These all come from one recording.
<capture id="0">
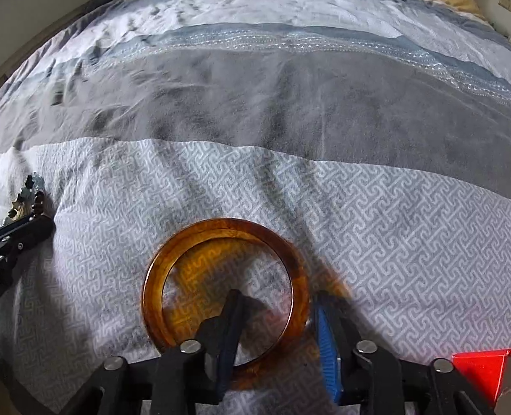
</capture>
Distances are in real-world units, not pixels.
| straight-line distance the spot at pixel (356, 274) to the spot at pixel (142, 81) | 0.243 meters |
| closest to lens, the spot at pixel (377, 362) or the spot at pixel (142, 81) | the spot at pixel (377, 362) |
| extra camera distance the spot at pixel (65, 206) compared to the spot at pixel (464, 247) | 0.045 meters |
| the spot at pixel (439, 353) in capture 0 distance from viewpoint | 0.076 meters |
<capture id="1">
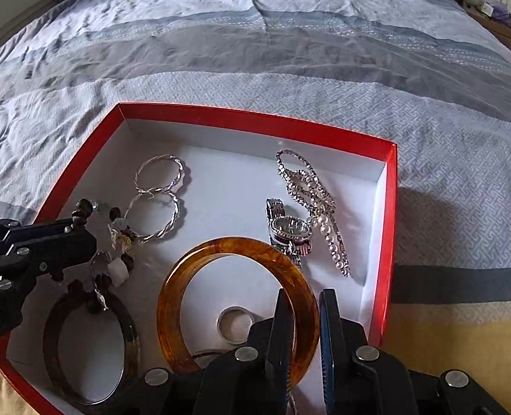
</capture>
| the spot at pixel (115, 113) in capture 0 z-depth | 0.184 meters |
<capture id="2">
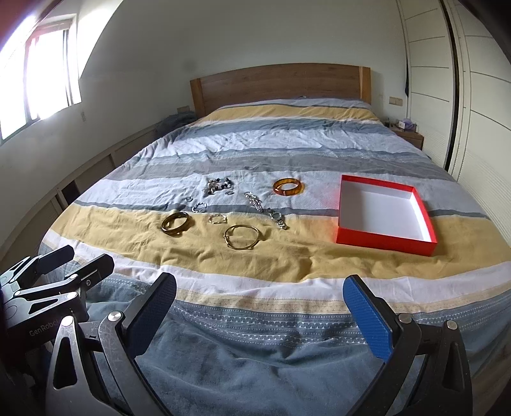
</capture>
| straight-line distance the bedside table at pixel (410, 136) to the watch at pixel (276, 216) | 1.808 meters |
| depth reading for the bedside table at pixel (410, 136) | 1.324 meters |
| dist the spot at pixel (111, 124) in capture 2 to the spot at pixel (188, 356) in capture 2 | 1.914 meters |
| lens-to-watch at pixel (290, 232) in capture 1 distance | 0.158 meters |
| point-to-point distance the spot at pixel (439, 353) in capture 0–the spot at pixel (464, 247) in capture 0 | 0.055 meters |
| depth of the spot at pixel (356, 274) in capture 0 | 0.101 meters |
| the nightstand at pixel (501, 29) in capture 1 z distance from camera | 0.842 meters |
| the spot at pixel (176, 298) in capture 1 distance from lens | 0.127 meters |
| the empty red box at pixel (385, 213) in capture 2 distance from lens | 0.382 meters |
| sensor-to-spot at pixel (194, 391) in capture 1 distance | 0.065 meters |
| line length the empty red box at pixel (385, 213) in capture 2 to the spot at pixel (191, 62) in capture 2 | 2.289 meters |
